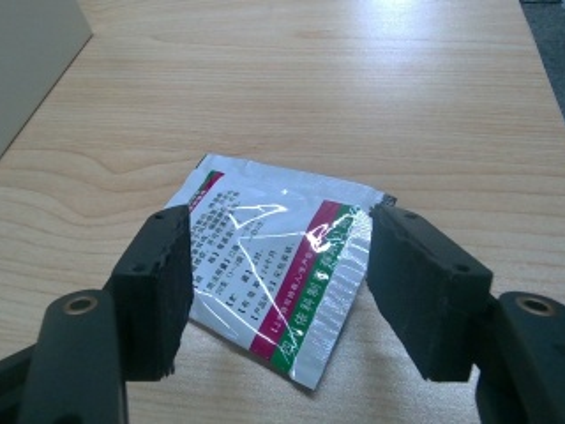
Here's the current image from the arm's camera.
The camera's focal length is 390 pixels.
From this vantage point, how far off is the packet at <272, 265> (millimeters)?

Around 131mm.

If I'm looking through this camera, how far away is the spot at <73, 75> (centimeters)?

21.9cm or so.

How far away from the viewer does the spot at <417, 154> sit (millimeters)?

The spot at <417, 154> sits about 165mm away.

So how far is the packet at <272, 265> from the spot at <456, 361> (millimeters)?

About 68mm apart.

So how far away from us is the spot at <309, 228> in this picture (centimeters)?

13.7cm from the camera.

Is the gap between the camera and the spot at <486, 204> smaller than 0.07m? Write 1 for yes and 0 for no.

0

